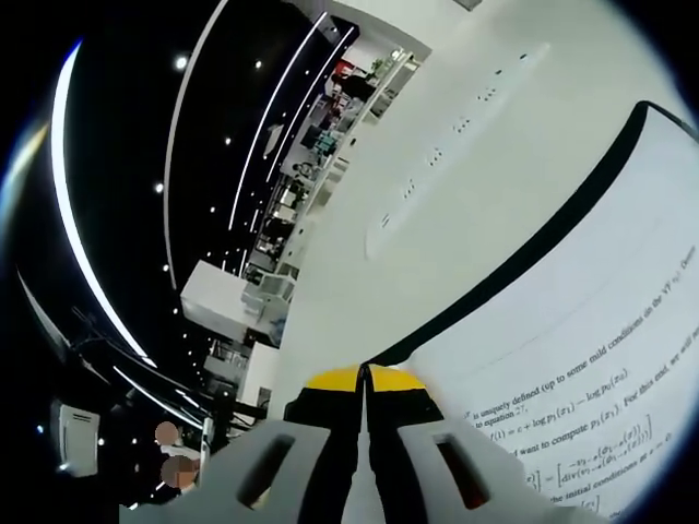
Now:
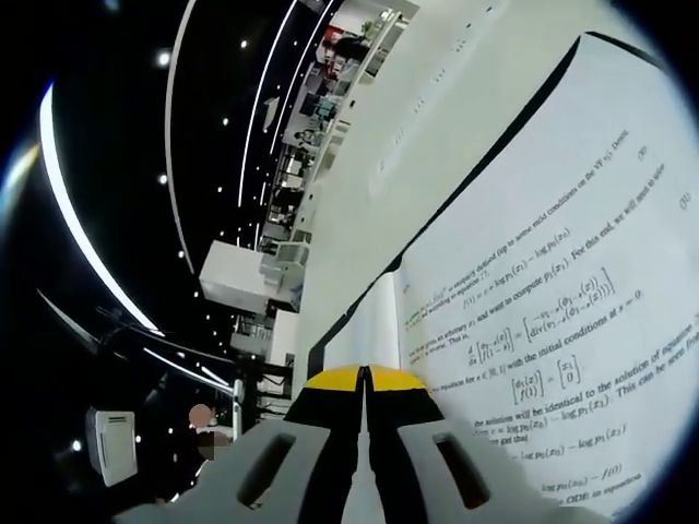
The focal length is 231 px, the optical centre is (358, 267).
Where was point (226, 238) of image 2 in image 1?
[212, 260]
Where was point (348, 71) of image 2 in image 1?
[353, 109]
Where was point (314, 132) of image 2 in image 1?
[311, 166]
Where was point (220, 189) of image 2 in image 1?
[212, 209]
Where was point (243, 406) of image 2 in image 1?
[211, 445]
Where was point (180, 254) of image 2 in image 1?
[165, 268]
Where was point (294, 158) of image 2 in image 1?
[289, 189]
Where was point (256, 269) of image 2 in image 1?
[238, 296]
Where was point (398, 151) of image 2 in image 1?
[406, 207]
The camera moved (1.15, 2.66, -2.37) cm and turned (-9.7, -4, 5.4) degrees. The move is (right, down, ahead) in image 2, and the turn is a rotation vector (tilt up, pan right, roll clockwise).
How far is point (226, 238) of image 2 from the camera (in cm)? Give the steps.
Match in image 1: (212, 260)
Lens distortion: too large to triangulate
Estimated depth: about 463.8 cm
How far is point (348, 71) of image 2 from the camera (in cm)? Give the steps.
Match in image 1: (353, 109)
Lens distortion: too large to triangulate
Estimated depth: about 286.8 cm
